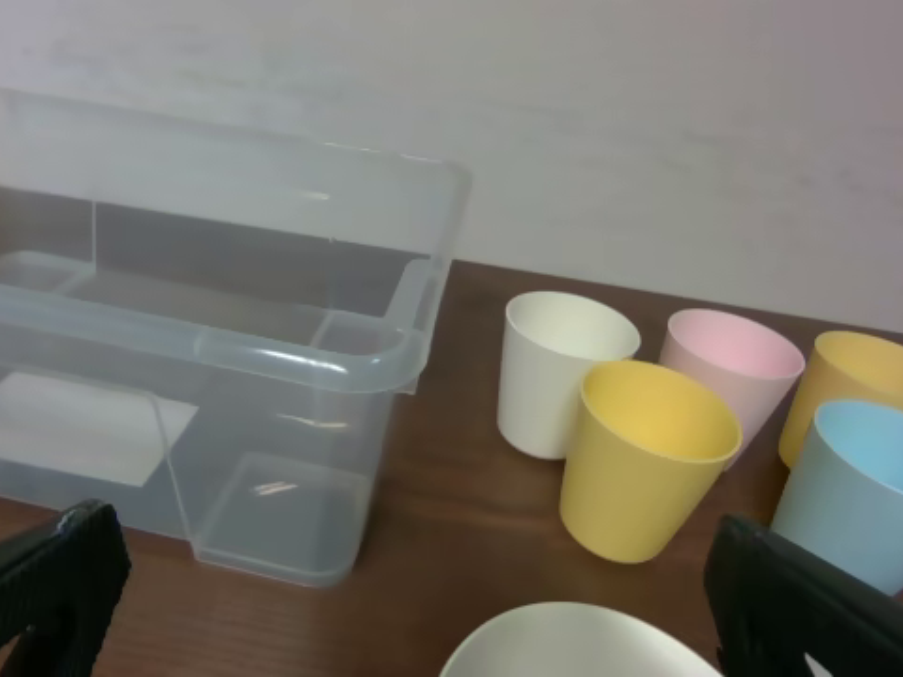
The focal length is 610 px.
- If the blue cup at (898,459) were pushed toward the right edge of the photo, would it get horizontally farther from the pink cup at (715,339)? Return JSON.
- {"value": "yes"}
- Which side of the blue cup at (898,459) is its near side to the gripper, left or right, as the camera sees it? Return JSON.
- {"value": "left"}
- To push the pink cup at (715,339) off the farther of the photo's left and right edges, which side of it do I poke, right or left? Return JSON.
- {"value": "right"}
